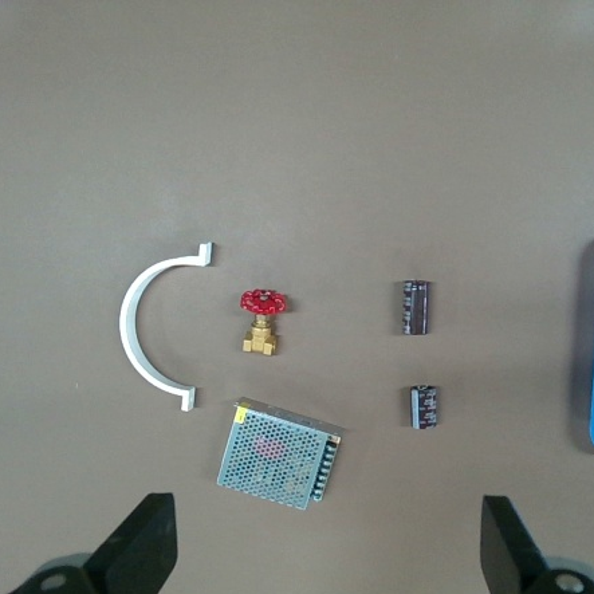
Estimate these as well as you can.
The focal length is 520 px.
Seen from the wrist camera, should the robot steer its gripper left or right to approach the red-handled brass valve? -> left
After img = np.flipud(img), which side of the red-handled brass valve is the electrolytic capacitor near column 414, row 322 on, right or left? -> right
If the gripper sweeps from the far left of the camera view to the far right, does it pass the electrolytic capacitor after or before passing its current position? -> after
